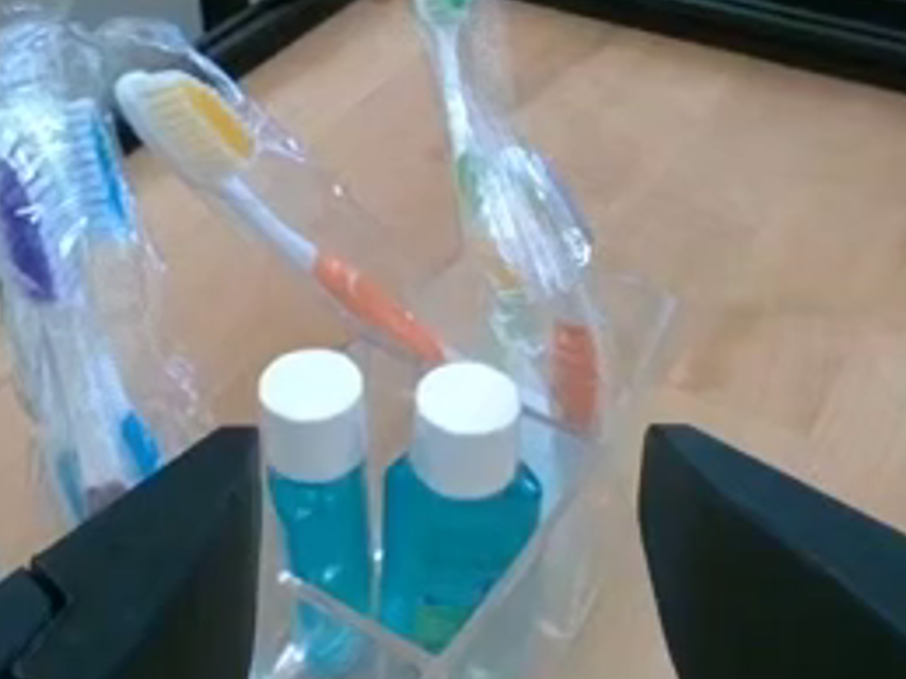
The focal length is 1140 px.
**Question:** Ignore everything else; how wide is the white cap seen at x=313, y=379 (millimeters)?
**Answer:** 21

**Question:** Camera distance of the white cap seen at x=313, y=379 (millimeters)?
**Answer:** 244

